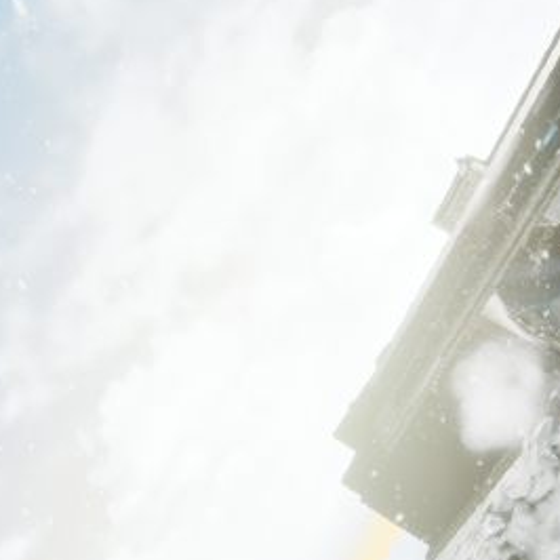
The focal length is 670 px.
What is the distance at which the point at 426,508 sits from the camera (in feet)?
71.2

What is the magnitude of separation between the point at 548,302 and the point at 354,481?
424 inches

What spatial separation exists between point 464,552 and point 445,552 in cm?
262

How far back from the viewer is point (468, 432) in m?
19.9

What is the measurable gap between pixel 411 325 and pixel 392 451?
421 cm

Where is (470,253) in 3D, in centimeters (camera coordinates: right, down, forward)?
(558, -69, 2006)

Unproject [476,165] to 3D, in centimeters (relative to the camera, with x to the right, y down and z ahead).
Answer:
(645, -367, 2264)

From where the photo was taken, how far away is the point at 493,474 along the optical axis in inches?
761

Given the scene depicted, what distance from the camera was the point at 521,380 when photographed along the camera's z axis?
18.8m

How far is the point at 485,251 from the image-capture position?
81.3ft

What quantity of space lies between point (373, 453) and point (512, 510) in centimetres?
661

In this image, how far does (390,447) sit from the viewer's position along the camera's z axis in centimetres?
2180

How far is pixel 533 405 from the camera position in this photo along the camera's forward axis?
1835 cm

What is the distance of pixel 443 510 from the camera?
2144cm

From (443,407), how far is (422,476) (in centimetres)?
284

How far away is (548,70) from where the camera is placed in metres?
18.3

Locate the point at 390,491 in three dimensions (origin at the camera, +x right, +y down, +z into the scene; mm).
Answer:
(3677, 7092, 22093)

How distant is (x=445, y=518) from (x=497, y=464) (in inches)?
128
